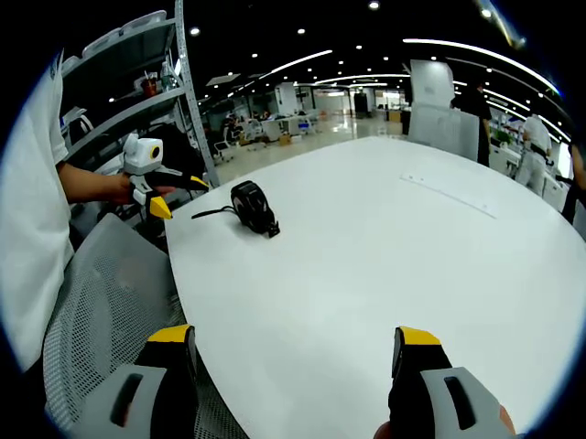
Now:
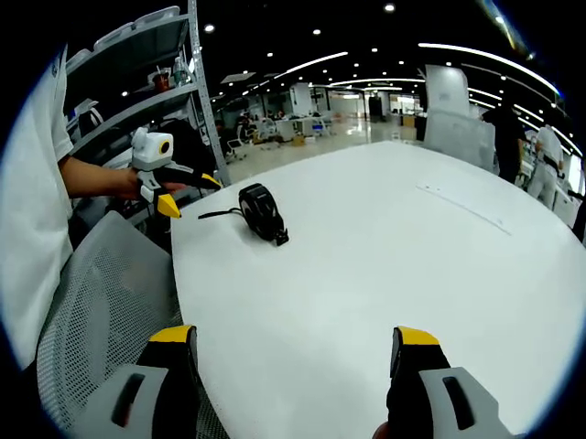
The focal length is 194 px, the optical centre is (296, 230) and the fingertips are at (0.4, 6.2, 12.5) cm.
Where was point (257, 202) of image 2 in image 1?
[249, 198]
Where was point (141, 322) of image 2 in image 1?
[143, 320]
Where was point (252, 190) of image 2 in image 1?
[243, 187]
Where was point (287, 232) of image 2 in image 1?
[278, 224]
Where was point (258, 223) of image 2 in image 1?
[251, 218]
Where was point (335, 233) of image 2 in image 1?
[324, 224]
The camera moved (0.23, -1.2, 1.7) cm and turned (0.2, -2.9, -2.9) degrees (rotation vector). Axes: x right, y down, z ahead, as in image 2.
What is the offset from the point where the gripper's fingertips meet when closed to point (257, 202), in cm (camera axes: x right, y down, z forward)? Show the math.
Match in image 1: (249, 198)
Lens distortion: small
Without the rotation = (249, 198) rotated by (-0.2, 2.9, 2.9) degrees = (261, 197)
Shift in y = 197 - 202 = -5 px, too small to triangulate
Estimated depth ~ 31.9 cm
Right of the camera ~ -6.6 cm
Down from the camera ~ -4.8 cm
From the fingertips = (right, down, depth) - fingertips = (-6.6, -4.8, 31.9) - (0.4, 6.2, 12.5) = (-7.0, -11.0, 19.4) cm
Is that point where the fingertips would close? no
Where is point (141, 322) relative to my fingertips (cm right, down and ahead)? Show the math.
Match in image 1: (143, 320)
Lens distortion: too large to triangulate
Estimated depth ~ 17.9 cm
Right of the camera ~ -21.2 cm
Down from the camera ~ 12.5 cm
From the fingertips = (right, down, depth) - fingertips = (-21.2, 12.5, 17.9) - (0.4, 6.2, 12.5) = (-21.6, 6.3, 5.4) cm
Is that point where the fingertips would close? no
